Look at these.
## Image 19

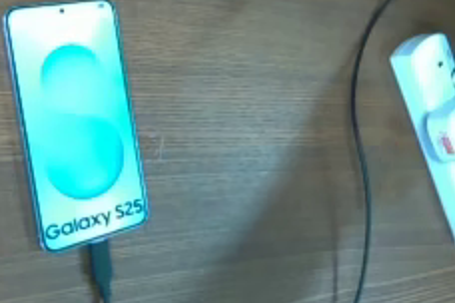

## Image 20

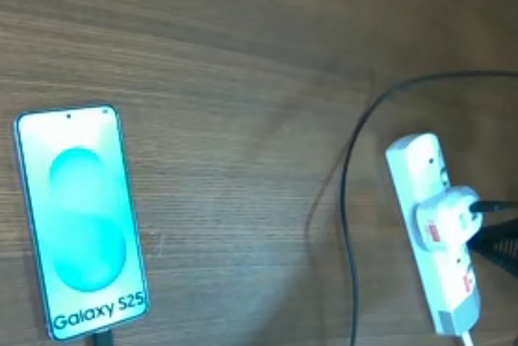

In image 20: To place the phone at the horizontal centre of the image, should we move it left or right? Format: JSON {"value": "right"}
